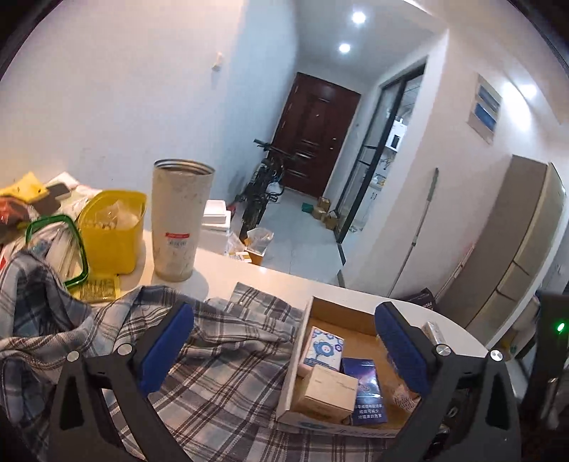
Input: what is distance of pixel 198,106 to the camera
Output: 91.1 centimeters
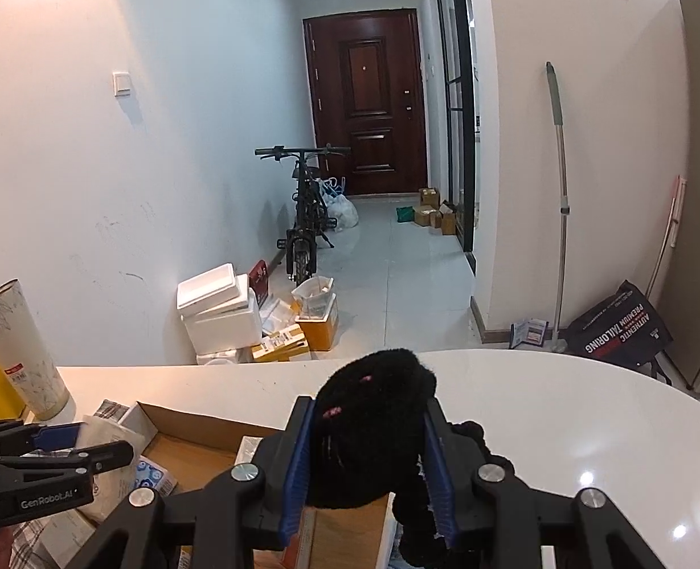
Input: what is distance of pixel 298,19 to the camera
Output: 293.3 centimeters
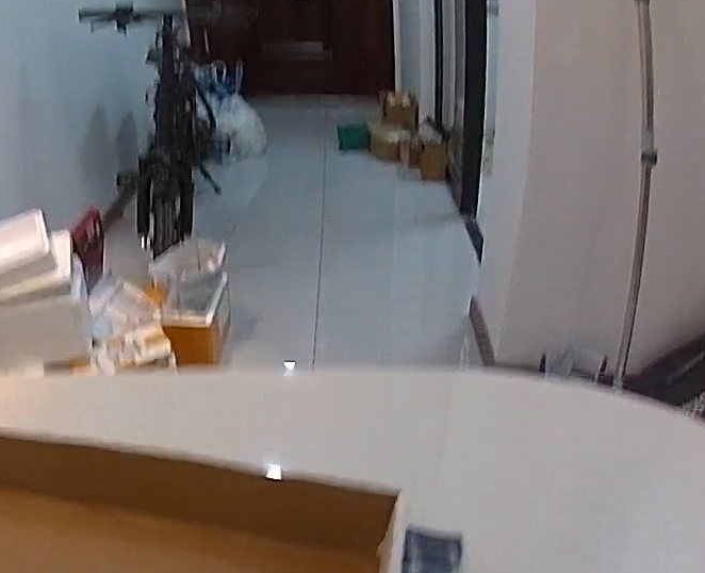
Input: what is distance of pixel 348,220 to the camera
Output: 247.8 centimeters
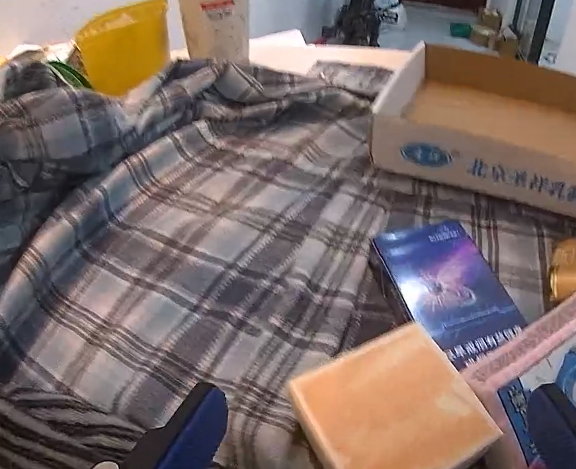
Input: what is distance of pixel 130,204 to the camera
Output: 26.8 centimeters
